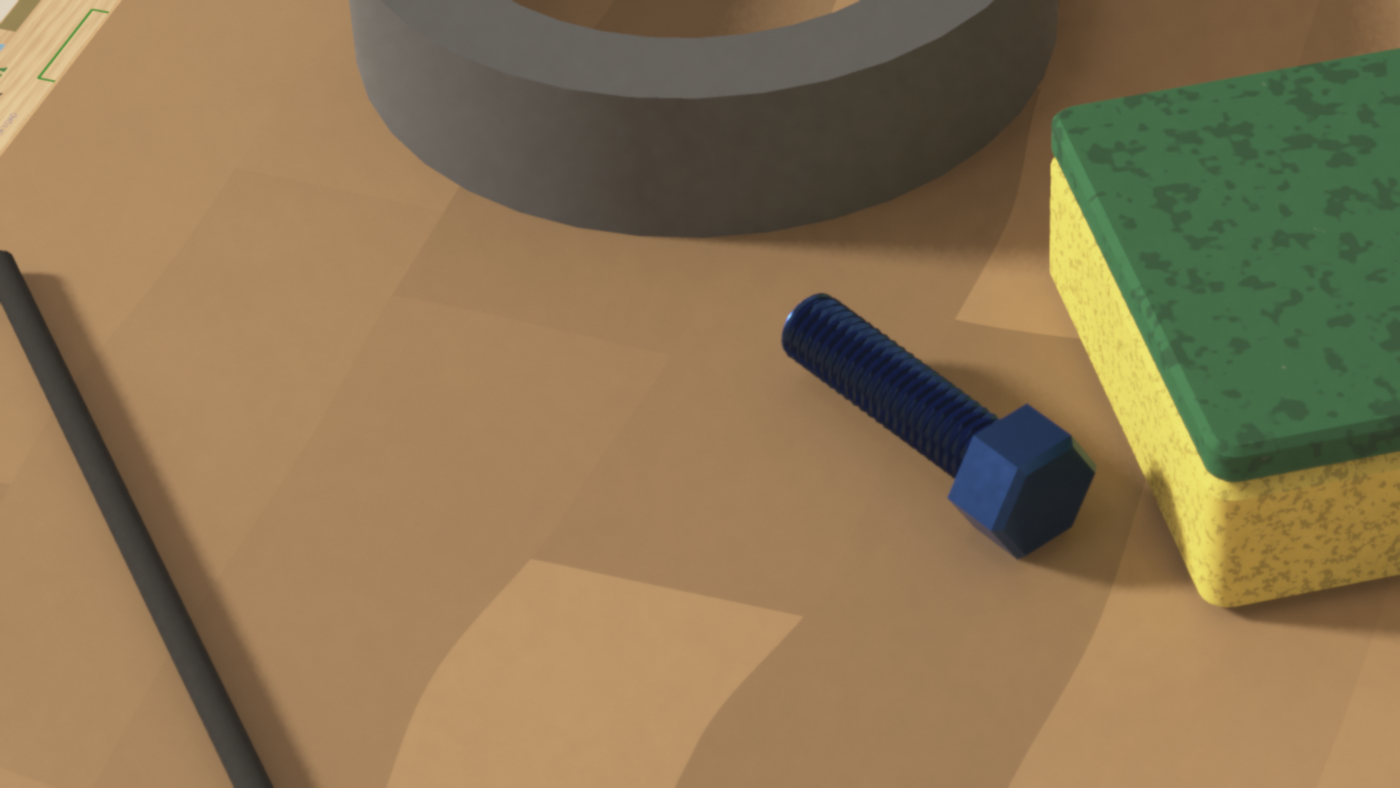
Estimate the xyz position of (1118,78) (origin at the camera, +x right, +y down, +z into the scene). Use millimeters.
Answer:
(60, -45, 608)

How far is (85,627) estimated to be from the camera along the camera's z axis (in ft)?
1.75

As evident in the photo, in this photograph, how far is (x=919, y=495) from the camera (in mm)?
544

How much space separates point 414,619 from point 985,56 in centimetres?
12.0

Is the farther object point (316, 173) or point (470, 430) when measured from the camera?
point (316, 173)

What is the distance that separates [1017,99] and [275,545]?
13.0 centimetres

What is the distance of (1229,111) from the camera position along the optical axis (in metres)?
0.56

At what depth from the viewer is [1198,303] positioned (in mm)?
527

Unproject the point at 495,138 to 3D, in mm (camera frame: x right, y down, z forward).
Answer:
(-28, -35, 584)

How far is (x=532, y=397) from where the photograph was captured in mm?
561

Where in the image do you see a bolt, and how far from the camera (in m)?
(983, 452), 0.527 m

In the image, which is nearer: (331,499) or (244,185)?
(331,499)

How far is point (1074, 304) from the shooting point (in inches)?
22.13

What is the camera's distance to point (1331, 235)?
53.5cm

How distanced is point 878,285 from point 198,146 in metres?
0.10

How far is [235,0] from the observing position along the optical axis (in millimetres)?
632

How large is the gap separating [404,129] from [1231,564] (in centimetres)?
14.7
